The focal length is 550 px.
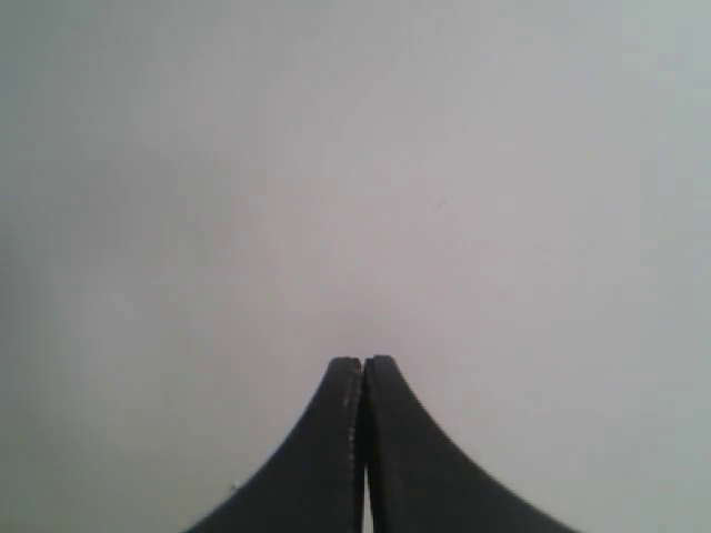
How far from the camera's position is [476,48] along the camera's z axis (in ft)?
2.060

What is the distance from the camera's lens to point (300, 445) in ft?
0.268

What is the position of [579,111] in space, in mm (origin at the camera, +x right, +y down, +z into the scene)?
(249, -146, 607)

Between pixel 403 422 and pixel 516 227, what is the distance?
1.906ft

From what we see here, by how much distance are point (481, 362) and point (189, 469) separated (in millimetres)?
465

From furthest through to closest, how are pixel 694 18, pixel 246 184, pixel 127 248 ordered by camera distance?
pixel 127 248 → pixel 246 184 → pixel 694 18

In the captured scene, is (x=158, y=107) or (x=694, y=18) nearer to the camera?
(x=694, y=18)

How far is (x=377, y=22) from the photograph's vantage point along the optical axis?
656 millimetres

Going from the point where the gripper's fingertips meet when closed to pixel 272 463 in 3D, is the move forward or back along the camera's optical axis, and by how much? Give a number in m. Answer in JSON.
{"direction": "back", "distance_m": 0.042}

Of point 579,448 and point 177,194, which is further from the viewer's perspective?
point 177,194

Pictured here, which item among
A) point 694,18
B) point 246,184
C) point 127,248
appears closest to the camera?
point 694,18

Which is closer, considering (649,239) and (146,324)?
(649,239)

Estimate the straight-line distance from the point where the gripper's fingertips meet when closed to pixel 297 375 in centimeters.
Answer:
64.0

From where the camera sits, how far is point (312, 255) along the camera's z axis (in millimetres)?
709

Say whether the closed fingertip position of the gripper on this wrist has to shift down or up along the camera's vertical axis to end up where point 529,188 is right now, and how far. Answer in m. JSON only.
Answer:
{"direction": "up", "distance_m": 0.098}

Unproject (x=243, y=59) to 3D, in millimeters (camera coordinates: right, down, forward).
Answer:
(-140, -237, 704)

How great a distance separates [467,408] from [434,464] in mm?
641

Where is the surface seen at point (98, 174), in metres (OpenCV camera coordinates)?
(-0.362, -0.099, 0.782)

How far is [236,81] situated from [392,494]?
2.306ft

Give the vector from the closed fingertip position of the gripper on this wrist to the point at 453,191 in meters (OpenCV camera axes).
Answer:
(0.118, -0.097, 0.533)

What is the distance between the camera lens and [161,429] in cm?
81.5

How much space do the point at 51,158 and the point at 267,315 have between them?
15.51 inches

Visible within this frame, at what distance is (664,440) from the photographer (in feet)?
2.015

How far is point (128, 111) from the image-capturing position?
0.757 m

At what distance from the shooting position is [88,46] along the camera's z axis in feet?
2.488

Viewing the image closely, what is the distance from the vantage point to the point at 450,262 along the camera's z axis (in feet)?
2.179

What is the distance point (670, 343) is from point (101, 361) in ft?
2.466
